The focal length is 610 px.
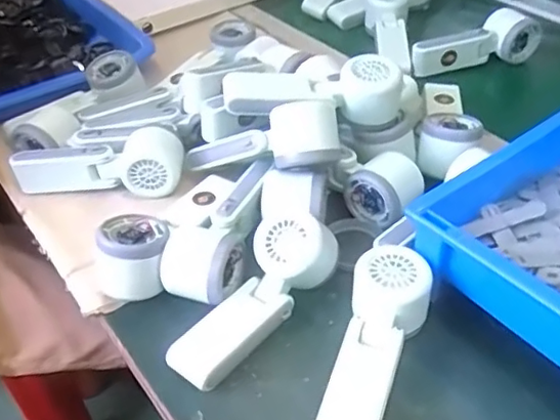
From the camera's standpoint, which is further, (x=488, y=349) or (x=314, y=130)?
(x=314, y=130)

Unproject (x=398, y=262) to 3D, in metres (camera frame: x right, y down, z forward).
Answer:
(0.090, 0.040, 0.464)

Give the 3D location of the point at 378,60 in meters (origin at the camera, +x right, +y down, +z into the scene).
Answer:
(0.093, -0.142, 0.580)

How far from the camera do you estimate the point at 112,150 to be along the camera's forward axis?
605mm

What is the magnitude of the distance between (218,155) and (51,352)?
387mm

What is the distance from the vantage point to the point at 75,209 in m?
0.60

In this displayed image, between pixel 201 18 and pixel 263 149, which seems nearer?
pixel 263 149

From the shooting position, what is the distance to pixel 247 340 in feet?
1.50

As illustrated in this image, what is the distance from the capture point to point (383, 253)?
0.47 metres

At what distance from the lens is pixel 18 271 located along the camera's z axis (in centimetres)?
77.8

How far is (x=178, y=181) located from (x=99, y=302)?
0.16 meters

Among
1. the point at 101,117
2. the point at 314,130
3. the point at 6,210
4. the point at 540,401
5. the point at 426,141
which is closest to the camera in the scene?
the point at 540,401

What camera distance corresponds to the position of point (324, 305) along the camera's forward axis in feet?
1.65

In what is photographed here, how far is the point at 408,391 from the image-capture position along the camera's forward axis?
0.44 meters

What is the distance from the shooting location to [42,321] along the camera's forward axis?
0.77m

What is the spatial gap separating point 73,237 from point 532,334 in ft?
1.32

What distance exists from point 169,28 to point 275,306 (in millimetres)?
550

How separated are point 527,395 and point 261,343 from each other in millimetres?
197

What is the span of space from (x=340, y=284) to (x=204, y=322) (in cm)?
12.3

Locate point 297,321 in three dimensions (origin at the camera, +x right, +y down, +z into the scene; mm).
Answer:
(14, 89, 491)

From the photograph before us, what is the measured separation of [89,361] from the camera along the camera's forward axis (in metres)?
0.81

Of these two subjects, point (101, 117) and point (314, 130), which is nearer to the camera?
point (314, 130)

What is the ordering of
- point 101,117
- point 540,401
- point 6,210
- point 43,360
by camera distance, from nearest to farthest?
point 540,401
point 101,117
point 43,360
point 6,210
